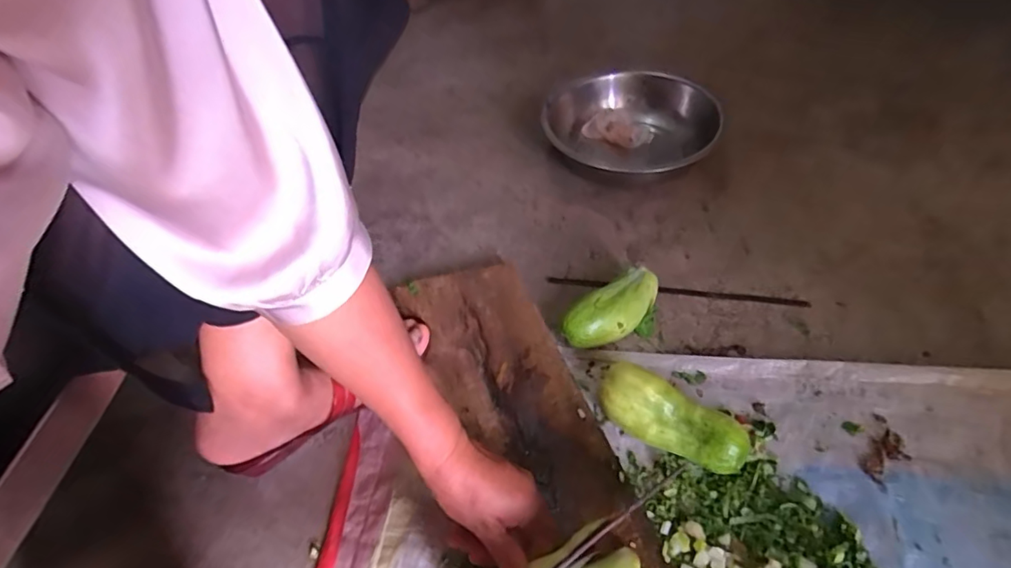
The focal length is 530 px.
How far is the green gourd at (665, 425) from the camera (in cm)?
50.6
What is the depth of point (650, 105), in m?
0.78
